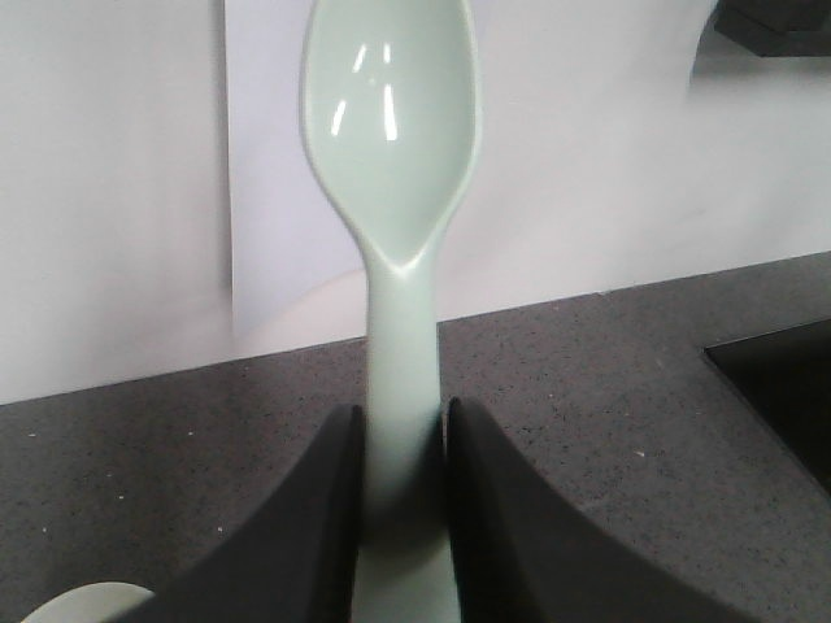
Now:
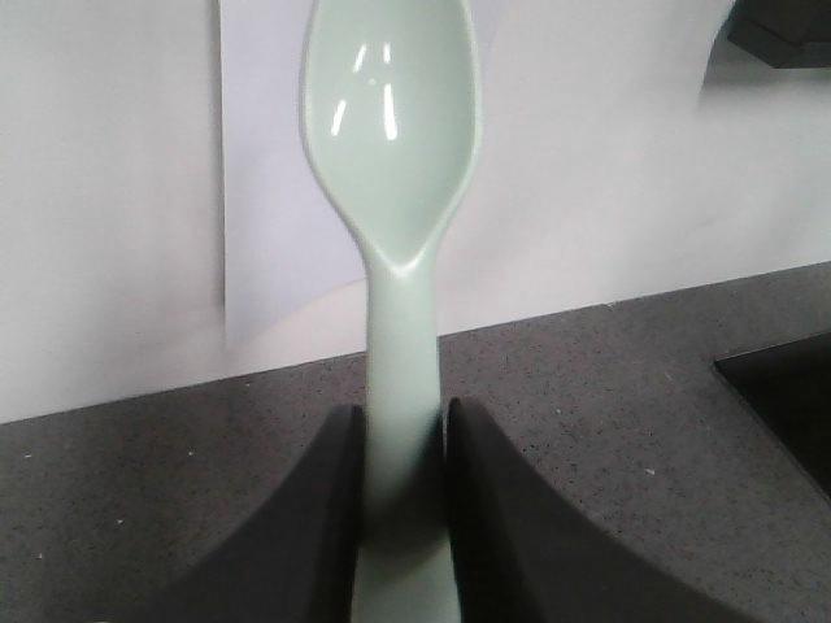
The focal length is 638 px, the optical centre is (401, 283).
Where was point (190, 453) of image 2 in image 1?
[190, 433]
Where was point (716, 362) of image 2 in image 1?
[706, 349]
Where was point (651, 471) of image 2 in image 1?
[640, 454]
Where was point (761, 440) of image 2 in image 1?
[750, 425]
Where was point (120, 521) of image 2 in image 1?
[121, 496]
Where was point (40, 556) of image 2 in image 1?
[44, 529]
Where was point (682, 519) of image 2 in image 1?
[671, 499]
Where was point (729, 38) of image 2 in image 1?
[716, 27]
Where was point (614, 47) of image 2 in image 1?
[604, 37]
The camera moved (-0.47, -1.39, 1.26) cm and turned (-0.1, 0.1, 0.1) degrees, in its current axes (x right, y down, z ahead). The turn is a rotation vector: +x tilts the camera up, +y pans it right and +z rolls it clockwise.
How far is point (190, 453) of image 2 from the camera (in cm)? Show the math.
Match in image 1: (190, 433)
Lens distortion: small
Corrected for the turn = (190, 433) rotated by (0.1, -0.1, -0.1) degrees = (189, 432)
Parallax in y = 432 - 453 = -21 px
Pixels from centre = 432 - 283 = 149 px
Depth = (focal length * move down - pixels from centre * move ahead) / parallax = (638 * (-1.39) - 149 * 1.26) / (-21) = (-886.82 - 187.74) / (-21) = -1074.56 / (-21) = 51.2 cm
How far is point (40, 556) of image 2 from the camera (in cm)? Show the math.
Match in image 1: (44, 529)
Lens distortion: small
Corrected for the turn = (44, 529) rotated by (0.1, -0.1, -0.1) degrees = (43, 529)
Parallax in y = 529 - 556 = -27 px
Pixels from centre = 529 - 283 = 246 px
Depth = (focal length * move down - pixels from centre * move ahead) / parallax = (638 * (-1.39) - 246 * 1.26) / (-27) = (-886.82 - 309.96) / (-27) = -1196.78 / (-27) = 44.3 cm
